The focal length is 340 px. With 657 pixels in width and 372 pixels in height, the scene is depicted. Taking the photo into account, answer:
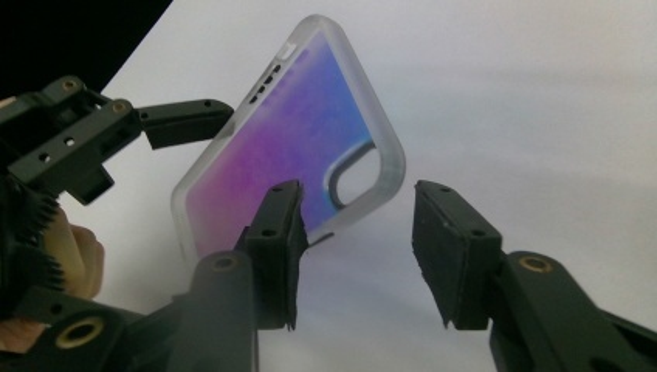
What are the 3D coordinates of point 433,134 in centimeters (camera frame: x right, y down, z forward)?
(6.6, -3.2, 21.2)

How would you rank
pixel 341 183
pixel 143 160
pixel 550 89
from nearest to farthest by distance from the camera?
pixel 341 183, pixel 550 89, pixel 143 160

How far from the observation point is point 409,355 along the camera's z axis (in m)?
0.168

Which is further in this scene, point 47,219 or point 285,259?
point 47,219

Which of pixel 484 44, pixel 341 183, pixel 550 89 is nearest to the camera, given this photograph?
pixel 341 183

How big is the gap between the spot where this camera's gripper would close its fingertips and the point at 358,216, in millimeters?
5

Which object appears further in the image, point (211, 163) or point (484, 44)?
point (484, 44)

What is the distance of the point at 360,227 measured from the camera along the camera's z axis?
20.7 centimetres

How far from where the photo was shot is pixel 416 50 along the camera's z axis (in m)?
0.245

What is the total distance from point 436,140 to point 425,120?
1.7 cm

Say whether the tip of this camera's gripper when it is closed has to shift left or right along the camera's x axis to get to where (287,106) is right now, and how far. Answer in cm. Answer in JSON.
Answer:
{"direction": "left", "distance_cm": 2.5}

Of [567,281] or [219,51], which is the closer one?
[567,281]

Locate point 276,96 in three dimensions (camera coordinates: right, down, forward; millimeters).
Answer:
(-22, -38, 143)

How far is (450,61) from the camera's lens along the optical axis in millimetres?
229

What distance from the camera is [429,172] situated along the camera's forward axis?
0.203 m

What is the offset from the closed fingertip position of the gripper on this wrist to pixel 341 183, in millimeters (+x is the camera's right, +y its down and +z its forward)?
(-4, -7, 7)

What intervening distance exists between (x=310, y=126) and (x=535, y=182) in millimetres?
126

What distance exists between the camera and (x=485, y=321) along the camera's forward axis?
0.075 meters

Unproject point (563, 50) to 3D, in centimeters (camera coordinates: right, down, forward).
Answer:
(14.0, -8.0, 19.9)

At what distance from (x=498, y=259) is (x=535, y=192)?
5.01 inches

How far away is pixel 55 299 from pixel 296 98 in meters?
0.110

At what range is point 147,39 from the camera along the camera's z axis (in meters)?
0.443

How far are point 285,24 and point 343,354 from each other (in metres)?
0.292

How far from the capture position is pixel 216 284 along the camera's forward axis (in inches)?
2.47

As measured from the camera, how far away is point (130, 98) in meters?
0.399

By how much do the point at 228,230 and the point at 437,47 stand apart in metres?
0.189

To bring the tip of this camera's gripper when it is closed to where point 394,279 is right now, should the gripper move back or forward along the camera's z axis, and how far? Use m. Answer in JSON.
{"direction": "forward", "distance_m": 0.073}
